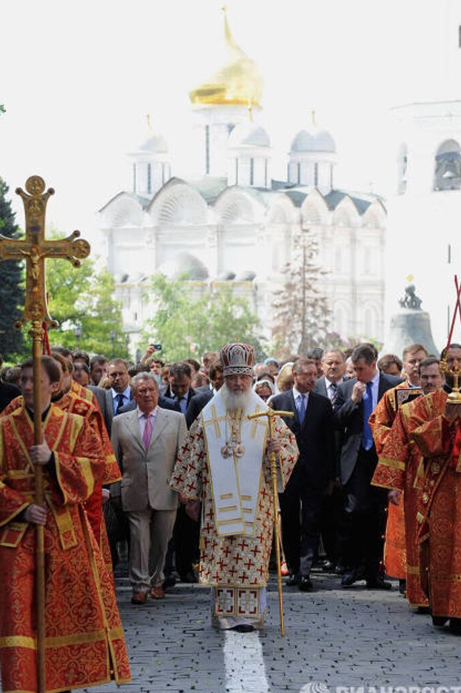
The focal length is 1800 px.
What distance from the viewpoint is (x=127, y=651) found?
395 inches

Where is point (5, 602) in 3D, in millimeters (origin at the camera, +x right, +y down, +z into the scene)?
(-1028, 1172, 8233)

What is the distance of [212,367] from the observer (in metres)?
14.2

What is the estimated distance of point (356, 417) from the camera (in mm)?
13645

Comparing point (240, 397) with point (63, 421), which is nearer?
point (63, 421)

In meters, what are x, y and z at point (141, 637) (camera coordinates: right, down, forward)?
(-0.52, 1.72, 10.60)

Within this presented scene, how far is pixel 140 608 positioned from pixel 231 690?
130 inches

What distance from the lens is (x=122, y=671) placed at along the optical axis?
8.36m

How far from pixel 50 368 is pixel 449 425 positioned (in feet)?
11.0

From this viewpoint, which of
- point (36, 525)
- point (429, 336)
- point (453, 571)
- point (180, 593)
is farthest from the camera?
point (429, 336)

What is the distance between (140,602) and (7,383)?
7.45ft

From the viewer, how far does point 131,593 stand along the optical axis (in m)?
12.9

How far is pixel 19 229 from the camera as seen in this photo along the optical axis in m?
52.4

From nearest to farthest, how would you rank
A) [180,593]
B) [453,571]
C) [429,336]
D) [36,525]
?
[36,525], [453,571], [180,593], [429,336]

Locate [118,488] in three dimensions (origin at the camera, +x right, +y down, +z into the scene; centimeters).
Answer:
(-79, 100, 1275)

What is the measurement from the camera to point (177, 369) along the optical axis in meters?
14.5

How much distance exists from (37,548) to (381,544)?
18.1 ft

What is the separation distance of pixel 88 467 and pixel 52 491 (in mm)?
201

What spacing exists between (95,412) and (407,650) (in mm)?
2248

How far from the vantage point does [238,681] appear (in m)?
9.07

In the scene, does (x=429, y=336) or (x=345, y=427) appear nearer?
(x=345, y=427)

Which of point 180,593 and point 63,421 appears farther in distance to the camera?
point 180,593

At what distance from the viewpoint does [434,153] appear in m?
62.8
